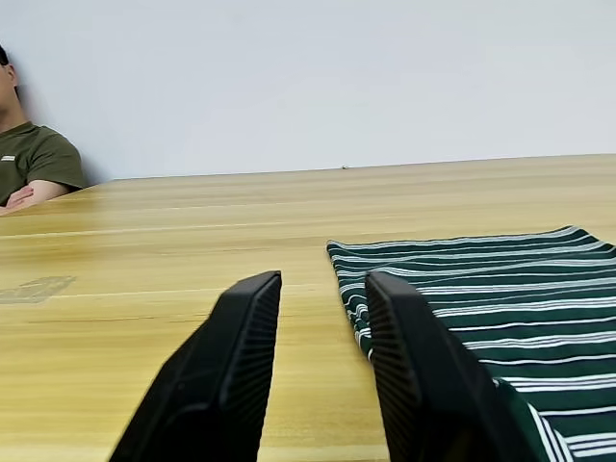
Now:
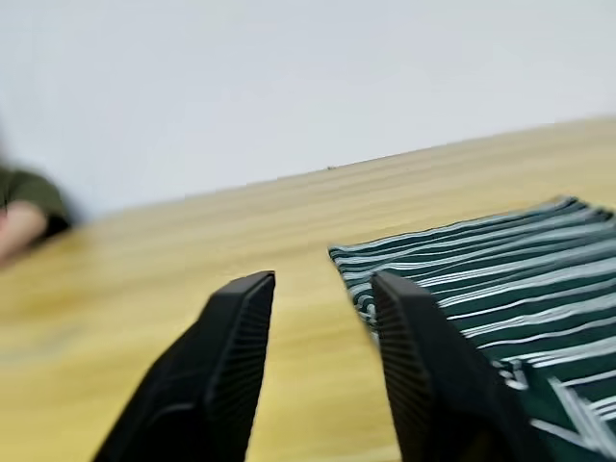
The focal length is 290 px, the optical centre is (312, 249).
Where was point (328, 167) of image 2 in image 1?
[342, 167]
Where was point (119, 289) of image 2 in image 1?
[113, 252]
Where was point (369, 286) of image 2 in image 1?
[362, 285]
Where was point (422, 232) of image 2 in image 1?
[423, 241]
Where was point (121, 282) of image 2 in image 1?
[116, 246]
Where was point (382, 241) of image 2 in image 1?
[382, 244]
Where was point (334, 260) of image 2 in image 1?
[331, 256]
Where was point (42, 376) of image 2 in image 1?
[20, 325]
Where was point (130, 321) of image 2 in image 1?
[117, 285]
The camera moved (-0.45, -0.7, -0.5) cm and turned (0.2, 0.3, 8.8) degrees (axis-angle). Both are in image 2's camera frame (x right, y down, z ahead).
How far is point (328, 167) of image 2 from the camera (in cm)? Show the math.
Same point in image 1: (342, 167)
Lens distortion: small
Corrected for the turn = (342, 167) rotated by (-0.2, -0.3, -8.8) degrees = (328, 165)
Shift in y = 165 − 167 = -2 px, too small to triangulate
Depth ≈ 77.2 cm
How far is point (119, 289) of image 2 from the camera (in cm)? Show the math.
Same point in image 1: (113, 252)
Lens distortion: small
Corrected for the turn = (113, 252) rotated by (-0.2, -0.3, -8.8) degrees = (114, 284)
Shift in x = 114 − 119 = -5 px, too small to triangulate
Depth ≈ 38.5 cm
